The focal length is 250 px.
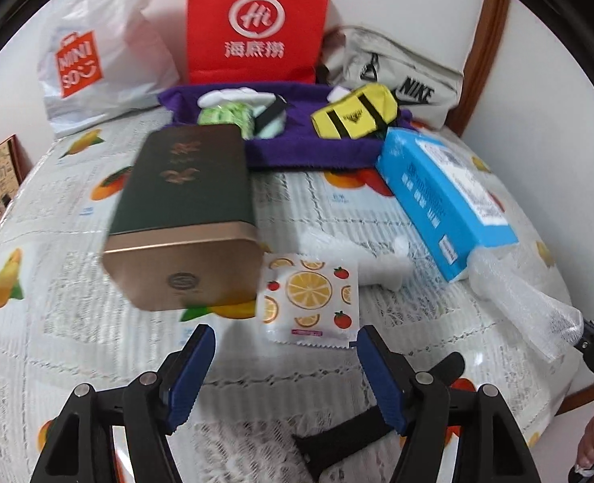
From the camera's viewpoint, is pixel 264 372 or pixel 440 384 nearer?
pixel 440 384

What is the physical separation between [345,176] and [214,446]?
25.3 centimetres

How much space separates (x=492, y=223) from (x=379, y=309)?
129mm

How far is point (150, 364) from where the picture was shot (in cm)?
10.9

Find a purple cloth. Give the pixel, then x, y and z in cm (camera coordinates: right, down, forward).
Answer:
(310, 150), at (1.3, -8.6, 22.2)

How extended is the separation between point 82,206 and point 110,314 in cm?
13.3

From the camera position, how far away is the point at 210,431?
0.307 ft

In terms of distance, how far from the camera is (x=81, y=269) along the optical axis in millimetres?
135

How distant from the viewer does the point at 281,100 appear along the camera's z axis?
0.264m

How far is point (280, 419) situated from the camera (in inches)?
4.20

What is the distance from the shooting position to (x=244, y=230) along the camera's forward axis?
0.107m

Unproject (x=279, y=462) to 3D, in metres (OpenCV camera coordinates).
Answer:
(-0.007, 0.112, 0.089)

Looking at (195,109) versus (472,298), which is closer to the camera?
(472,298)

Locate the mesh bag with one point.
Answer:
[524,299]

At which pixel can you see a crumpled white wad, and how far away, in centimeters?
(383, 267), 16.7 centimeters

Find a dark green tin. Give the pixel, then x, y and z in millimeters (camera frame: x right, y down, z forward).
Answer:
[185, 211], at (-51, -15, 106)

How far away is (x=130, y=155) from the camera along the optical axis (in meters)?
0.229

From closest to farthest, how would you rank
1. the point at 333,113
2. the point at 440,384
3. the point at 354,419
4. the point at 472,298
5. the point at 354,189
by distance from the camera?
the point at 440,384, the point at 354,419, the point at 472,298, the point at 354,189, the point at 333,113

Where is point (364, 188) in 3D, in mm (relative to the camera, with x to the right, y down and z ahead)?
(69, -55, 244)

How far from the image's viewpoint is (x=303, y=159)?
22.5cm

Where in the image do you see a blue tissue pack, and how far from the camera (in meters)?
(443, 198), 0.179 meters

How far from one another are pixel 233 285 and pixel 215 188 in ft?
0.172

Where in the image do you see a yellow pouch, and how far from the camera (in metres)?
(354, 114), 0.275 metres
